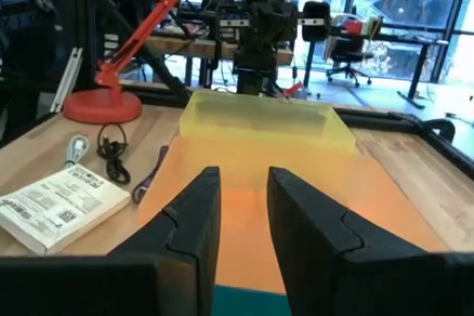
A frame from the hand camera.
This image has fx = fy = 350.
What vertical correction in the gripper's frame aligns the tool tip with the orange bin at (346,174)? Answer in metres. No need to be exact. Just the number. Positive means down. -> 0.17
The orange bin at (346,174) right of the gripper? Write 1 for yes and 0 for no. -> 1
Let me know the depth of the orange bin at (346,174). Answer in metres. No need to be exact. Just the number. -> 0.47
